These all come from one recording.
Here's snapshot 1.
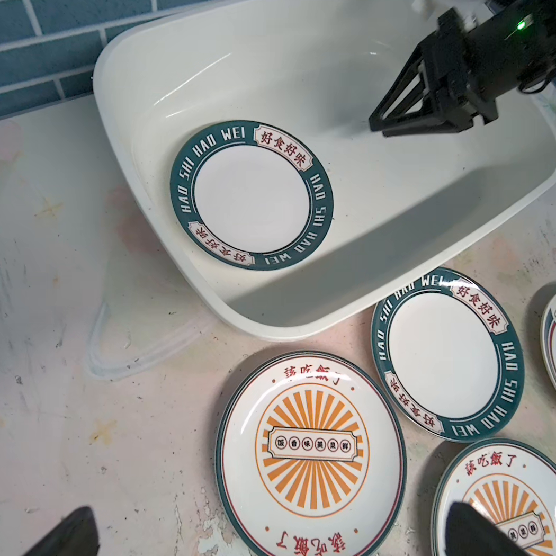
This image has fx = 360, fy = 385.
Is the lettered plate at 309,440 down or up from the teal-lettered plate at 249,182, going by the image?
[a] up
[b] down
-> [b]
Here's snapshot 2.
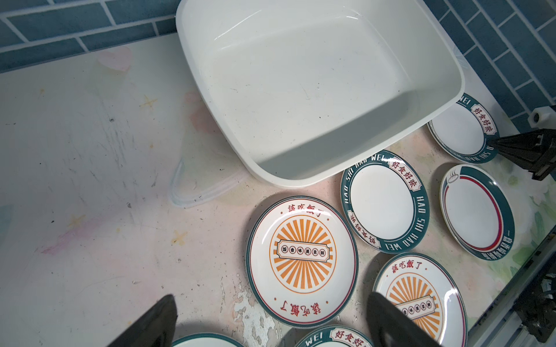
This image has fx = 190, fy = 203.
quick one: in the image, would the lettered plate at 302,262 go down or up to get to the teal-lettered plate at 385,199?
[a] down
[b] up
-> [b]
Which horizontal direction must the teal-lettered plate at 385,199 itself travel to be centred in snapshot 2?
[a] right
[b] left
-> [b]
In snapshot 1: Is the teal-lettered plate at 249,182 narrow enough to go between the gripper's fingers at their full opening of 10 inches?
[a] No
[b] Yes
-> [b]
